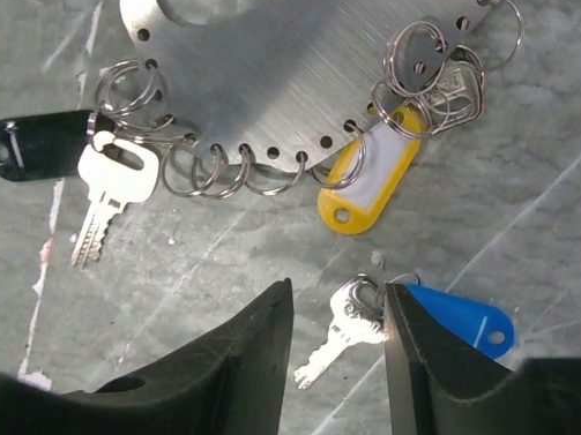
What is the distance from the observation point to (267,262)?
0.612 ft

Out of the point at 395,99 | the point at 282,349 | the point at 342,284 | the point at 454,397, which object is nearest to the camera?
the point at 454,397

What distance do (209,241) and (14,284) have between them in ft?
0.254

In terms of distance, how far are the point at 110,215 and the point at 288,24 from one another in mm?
92

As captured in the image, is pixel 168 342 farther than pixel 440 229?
Yes

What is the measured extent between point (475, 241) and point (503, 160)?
30 millimetres

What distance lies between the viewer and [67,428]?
1.62 inches

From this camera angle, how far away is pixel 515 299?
17.6 cm

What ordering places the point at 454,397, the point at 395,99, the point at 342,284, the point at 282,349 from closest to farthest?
the point at 454,397
the point at 282,349
the point at 395,99
the point at 342,284

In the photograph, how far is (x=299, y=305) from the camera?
18.8cm

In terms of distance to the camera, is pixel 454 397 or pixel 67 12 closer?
pixel 454 397

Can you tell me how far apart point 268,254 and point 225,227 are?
18 millimetres

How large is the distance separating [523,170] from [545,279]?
0.042 metres

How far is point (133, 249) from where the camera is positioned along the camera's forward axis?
0.633ft

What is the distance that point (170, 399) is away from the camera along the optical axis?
6.2 cm

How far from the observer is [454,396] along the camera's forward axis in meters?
0.039

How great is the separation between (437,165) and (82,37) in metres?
0.128

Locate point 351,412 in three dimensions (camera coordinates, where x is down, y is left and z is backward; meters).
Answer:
(0.077, -0.024, -0.195)

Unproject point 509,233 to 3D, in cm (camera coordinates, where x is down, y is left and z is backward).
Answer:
(0.6, -7.9, -17.2)

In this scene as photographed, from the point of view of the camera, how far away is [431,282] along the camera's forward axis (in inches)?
7.06

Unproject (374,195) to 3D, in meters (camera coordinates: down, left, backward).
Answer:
(-0.008, -0.029, -0.172)

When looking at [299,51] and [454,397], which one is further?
[299,51]

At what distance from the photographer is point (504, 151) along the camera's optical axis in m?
0.166
